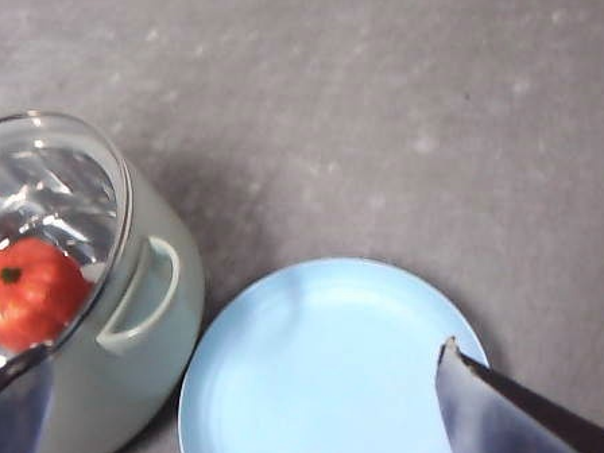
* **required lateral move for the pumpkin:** left
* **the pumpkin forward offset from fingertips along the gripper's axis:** 24.6 cm
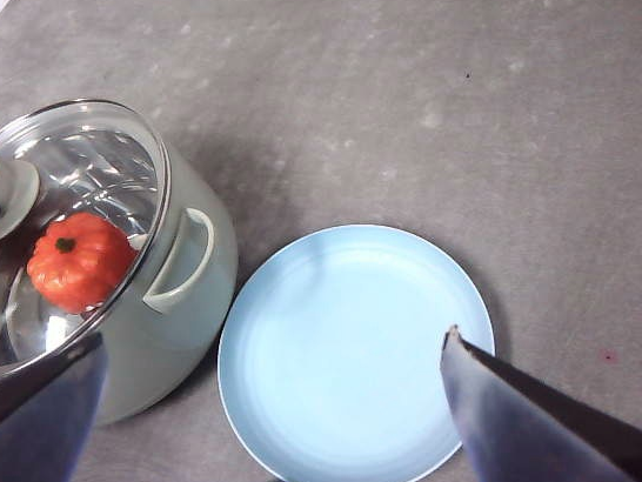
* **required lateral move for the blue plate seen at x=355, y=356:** right
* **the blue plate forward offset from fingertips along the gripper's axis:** 22.3 cm
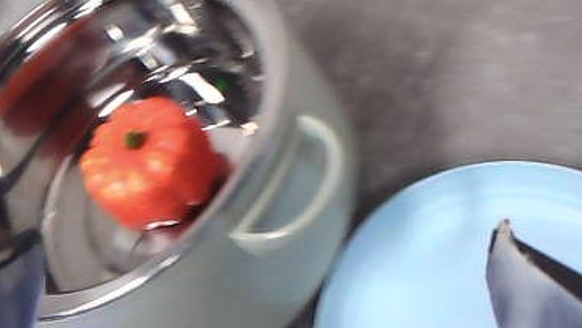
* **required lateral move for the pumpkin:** left
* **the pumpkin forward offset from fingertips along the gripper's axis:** 24.0 cm
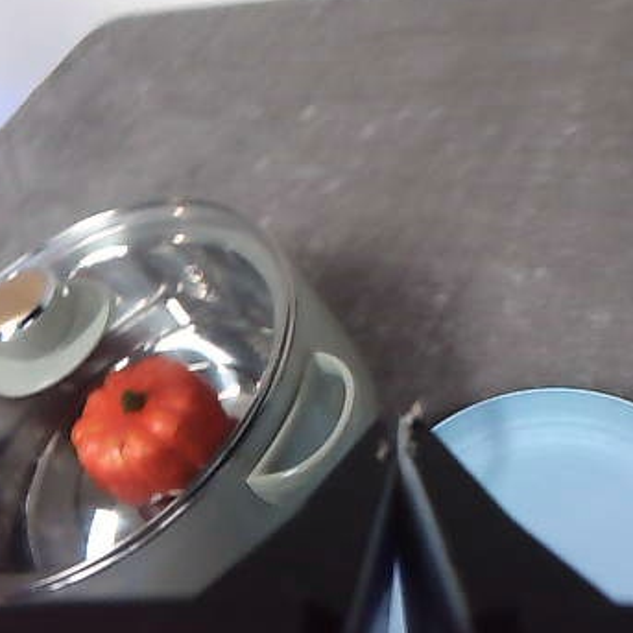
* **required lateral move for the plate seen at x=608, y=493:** right
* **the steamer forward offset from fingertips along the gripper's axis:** 22.7 cm
